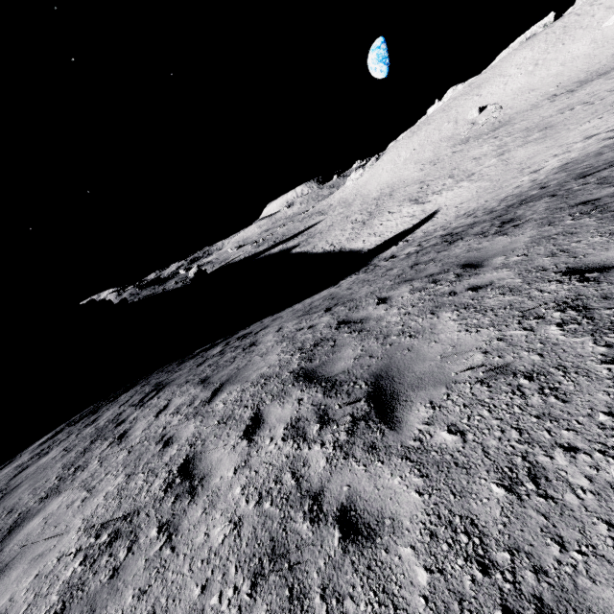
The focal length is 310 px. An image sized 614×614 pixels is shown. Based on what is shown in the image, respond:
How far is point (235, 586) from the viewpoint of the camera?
2.34 m

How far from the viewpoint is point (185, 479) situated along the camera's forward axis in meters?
3.99

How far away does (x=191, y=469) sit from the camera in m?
4.13

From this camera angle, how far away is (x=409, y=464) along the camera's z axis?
2.53 m

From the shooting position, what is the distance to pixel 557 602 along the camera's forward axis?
1.47 m

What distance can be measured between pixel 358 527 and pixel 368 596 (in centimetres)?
43

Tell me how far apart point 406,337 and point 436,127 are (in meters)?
75.7

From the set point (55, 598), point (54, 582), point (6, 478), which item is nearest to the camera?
point (55, 598)

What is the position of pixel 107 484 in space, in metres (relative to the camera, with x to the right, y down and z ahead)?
(-3.26, 2.90, 5.03)

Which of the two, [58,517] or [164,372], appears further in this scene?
[164,372]

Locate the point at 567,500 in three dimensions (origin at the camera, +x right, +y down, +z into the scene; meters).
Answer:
(1.54, 1.14, 1.81)

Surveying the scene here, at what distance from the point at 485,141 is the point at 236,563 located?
5343cm

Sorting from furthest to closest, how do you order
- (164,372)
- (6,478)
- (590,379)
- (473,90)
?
(473,90), (164,372), (6,478), (590,379)

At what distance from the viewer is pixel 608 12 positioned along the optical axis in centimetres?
4547

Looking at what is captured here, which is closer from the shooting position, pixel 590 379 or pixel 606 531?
pixel 606 531

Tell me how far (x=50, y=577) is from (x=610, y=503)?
5336 millimetres

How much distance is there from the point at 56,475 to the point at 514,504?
8.82 metres

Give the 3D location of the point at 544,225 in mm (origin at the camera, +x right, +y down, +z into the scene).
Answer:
(4928, -1682, 6371)

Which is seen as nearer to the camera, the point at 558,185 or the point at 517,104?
the point at 558,185

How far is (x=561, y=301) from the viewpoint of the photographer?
3527 mm

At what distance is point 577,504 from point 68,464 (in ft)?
30.2

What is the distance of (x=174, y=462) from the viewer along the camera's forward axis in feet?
14.8

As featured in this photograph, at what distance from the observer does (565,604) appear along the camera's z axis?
146cm
